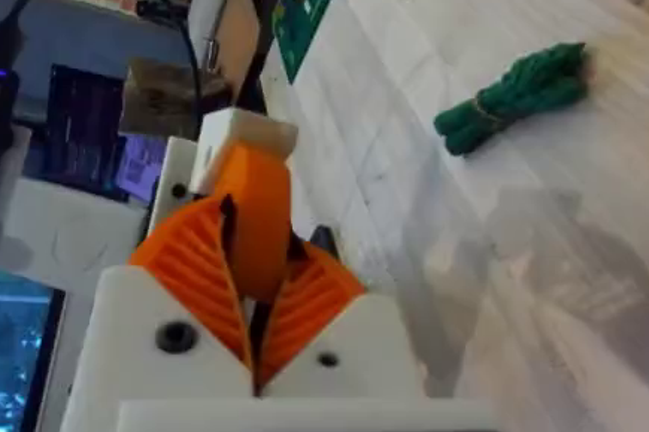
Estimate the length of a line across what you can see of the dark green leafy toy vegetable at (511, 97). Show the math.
True size ≈ 9.2 cm
Edge pixels: (437, 133), (586, 62)
Apparent size = √((586 - 437)² + (133 - 62)²) = 165 px
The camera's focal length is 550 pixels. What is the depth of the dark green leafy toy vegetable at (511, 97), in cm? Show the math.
Depth = focal length · true size / apparent size = 550 · 9.2 / 165 = 30.7 cm
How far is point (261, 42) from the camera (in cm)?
134.0
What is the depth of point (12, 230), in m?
0.313
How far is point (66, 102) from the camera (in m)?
1.910
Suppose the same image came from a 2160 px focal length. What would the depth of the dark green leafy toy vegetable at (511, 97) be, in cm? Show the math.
Depth = focal length · true size / apparent size = 2160 · 9.2 / 165 = 120.4 cm
